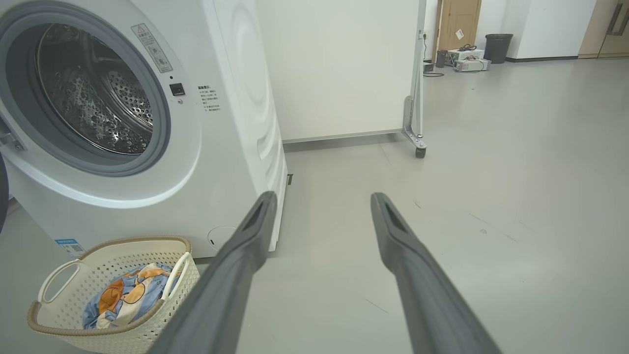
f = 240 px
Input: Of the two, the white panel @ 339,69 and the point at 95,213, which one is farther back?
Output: the white panel @ 339,69
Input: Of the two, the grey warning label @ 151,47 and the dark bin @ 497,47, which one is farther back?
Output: the dark bin
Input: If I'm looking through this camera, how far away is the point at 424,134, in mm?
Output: 1109 millimetres
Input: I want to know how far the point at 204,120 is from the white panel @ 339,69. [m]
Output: 0.624 metres
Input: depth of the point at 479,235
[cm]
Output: 58.9 centimetres
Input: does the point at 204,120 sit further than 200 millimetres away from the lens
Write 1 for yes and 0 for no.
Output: 1
